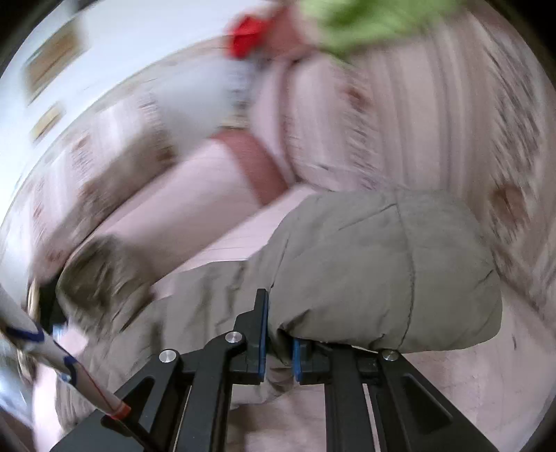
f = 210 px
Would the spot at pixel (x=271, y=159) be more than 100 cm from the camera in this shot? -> no
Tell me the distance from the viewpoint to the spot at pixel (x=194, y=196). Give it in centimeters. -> 49.7 cm
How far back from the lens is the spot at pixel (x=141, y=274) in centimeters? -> 37.7 cm
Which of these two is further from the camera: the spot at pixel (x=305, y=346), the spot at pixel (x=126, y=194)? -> the spot at pixel (x=126, y=194)
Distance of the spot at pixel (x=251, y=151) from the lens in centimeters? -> 53.6 cm
